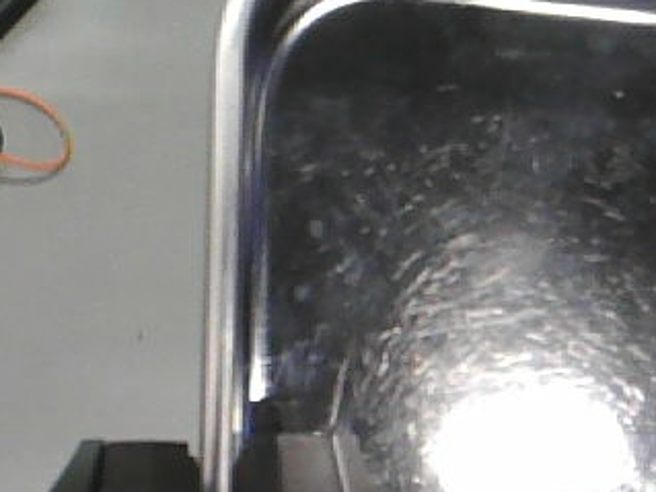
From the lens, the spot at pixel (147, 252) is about 1.33 metres away.
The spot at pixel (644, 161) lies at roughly 0.26 metres from the camera.
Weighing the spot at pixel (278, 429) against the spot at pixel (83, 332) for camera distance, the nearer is the spot at pixel (278, 429).
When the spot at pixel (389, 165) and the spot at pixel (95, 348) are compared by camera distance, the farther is the spot at pixel (95, 348).
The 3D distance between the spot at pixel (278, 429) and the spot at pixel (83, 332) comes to 1.11 metres.
